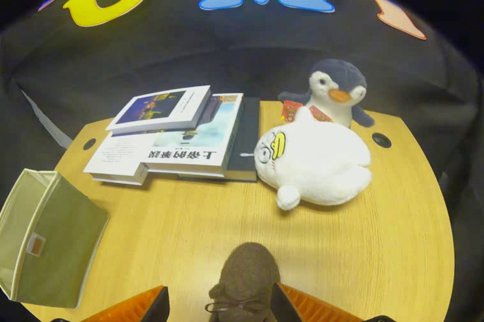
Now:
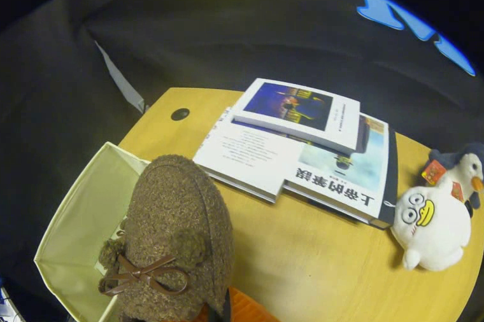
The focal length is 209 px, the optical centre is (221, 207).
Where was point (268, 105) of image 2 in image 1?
[133, 114]
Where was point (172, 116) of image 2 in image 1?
[84, 147]
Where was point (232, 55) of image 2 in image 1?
[119, 85]
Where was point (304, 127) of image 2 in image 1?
[154, 120]
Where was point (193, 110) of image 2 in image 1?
[98, 138]
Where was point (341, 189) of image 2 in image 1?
[184, 154]
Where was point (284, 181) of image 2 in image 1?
[142, 164]
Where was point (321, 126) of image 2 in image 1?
[168, 114]
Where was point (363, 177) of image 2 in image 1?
[206, 139]
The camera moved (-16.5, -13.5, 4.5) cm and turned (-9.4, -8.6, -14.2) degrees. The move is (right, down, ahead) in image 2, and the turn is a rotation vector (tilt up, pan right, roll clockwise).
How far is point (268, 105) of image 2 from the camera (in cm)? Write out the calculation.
Match in image 1: (133, 114)
Lens distortion: too large to triangulate
Depth by eye ≈ 35.4 cm
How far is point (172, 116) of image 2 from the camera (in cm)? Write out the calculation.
Match in image 1: (84, 147)
Lens distortion: too large to triangulate
Depth by eye ≈ 56.2 cm
